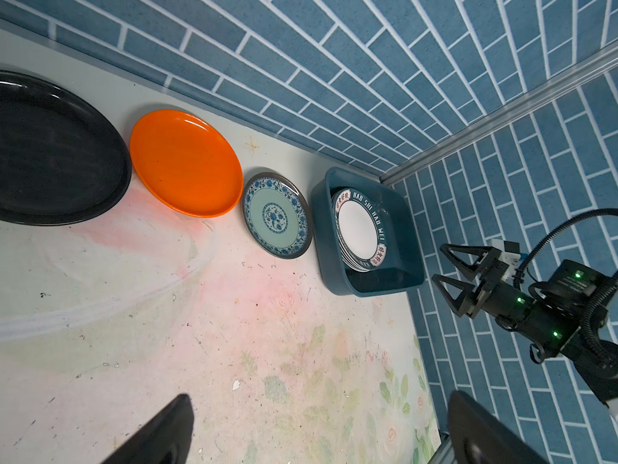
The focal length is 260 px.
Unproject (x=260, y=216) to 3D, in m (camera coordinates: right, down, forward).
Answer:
(-0.082, -0.022, 0.449)

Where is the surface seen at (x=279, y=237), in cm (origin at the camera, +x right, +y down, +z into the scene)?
(-5.2, 1.3, 46.2)

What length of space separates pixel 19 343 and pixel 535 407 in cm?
88.2

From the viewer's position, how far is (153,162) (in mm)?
356

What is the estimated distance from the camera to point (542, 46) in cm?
48.5

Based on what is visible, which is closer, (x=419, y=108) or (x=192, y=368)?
(x=192, y=368)

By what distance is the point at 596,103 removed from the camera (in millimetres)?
533

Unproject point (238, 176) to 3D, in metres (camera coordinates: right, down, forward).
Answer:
(-0.112, -0.080, 0.427)

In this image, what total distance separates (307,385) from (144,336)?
0.252m

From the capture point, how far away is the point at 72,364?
249 mm

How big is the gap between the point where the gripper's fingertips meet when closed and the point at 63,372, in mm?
286

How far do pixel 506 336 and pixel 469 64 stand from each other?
567 mm

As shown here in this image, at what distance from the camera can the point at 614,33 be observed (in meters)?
0.486

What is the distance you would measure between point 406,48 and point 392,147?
0.949ft

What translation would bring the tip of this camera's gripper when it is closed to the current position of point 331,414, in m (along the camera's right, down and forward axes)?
(0.036, 0.236, 0.335)

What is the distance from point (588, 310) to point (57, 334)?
0.614 metres

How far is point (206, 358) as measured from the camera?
0.327 metres

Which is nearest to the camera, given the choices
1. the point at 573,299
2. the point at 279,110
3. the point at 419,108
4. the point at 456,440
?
the point at 456,440

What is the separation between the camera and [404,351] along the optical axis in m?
0.632

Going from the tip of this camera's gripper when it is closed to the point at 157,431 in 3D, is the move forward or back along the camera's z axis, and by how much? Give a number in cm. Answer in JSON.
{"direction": "back", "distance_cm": 1.8}

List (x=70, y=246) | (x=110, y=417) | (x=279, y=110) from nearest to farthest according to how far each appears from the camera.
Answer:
1. (x=110, y=417)
2. (x=70, y=246)
3. (x=279, y=110)

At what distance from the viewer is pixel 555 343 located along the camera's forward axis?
341 millimetres

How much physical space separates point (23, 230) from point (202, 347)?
0.682ft

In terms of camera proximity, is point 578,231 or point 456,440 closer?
point 456,440

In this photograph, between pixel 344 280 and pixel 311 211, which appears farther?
pixel 311 211

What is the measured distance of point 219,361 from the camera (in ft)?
1.099

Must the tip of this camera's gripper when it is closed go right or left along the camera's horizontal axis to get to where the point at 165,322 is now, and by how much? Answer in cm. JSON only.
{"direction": "left", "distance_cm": 17.4}
